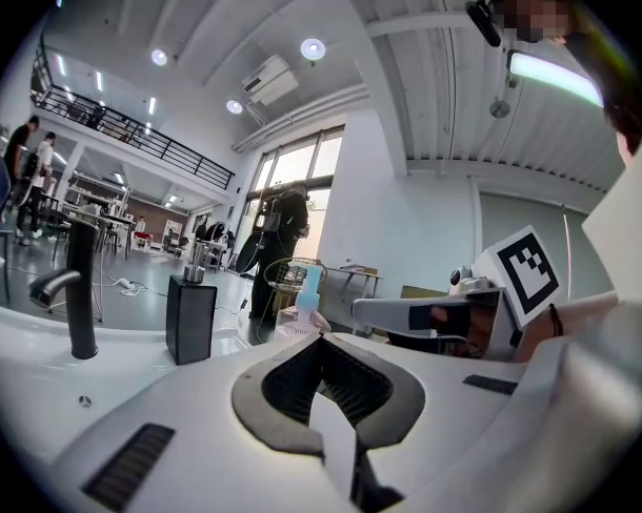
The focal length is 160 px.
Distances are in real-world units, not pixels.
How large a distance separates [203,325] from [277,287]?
3.377 feet

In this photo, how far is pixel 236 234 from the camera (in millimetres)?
4771

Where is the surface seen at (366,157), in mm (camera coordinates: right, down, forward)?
(835, -1814, 2567)

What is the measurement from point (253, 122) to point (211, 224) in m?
4.008

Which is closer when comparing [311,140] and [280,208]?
[280,208]

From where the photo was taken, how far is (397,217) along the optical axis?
2149 millimetres

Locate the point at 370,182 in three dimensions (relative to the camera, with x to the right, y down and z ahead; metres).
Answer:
(0.833, -1.237, 2.448)

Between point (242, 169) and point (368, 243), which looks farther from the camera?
point (242, 169)

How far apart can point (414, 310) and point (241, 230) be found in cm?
537.8

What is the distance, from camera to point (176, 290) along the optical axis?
6.91 inches

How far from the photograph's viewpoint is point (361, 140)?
2.700m

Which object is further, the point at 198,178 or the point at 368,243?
the point at 198,178

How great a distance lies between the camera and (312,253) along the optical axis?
3173 millimetres

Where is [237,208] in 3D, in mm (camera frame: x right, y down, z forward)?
(-2701, -1548, 4687)

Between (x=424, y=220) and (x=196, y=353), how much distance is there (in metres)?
2.478

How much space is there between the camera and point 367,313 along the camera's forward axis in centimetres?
12.5

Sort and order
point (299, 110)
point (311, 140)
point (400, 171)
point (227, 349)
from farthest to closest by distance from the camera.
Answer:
point (311, 140), point (299, 110), point (400, 171), point (227, 349)

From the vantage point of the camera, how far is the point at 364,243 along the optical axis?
7.698 ft

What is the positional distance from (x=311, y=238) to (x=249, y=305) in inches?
71.40

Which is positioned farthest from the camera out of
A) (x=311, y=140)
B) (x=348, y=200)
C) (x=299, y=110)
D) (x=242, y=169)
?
(x=242, y=169)

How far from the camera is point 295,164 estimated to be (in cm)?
407.5

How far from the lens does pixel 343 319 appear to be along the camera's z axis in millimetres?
2137

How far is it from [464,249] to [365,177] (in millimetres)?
1887
